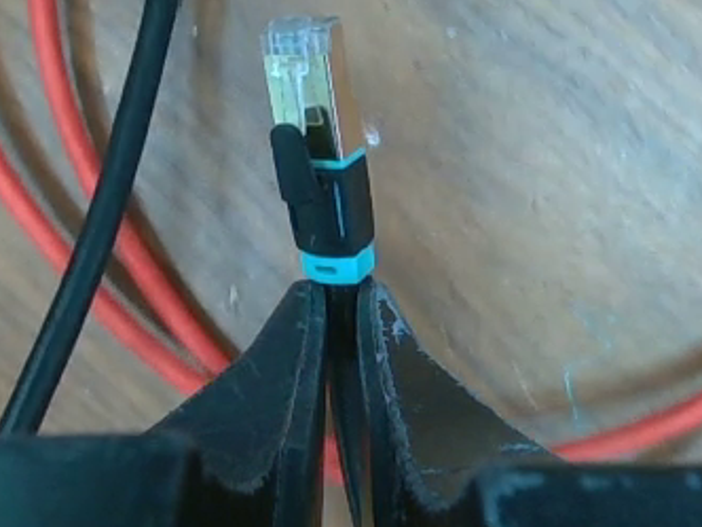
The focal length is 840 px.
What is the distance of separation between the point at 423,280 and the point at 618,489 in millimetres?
159

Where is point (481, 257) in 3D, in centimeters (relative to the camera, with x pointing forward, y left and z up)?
(19.1, -3.0, 0.2)

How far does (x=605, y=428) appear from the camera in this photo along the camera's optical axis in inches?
7.77

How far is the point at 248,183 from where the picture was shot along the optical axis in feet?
0.626

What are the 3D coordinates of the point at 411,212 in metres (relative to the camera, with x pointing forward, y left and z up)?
(0.189, -0.014, 0.012)

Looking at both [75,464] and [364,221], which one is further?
[364,221]

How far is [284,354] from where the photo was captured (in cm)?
10.8

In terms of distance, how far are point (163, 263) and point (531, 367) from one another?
0.293 ft

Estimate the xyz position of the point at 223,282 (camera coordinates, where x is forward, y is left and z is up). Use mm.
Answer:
(196, 30, -4)

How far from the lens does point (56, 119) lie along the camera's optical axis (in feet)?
0.598

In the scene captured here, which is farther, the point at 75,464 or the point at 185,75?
the point at 185,75

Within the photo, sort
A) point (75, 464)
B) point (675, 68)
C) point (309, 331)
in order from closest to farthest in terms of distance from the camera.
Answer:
point (75, 464) < point (309, 331) < point (675, 68)

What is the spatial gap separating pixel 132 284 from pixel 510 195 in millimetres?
90

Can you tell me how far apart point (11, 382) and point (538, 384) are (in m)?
0.127

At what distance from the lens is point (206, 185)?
0.192 meters

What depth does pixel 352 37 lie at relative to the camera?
18.2 cm

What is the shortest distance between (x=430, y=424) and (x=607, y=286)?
11.5 cm

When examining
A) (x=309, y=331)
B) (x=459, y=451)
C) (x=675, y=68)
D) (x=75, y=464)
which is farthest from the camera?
(x=675, y=68)

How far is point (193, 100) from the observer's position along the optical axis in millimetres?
187

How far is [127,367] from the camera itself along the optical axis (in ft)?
0.665

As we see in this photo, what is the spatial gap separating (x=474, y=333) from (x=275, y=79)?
0.314 feet

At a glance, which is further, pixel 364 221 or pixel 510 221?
pixel 510 221

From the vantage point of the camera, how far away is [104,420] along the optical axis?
8.12 inches
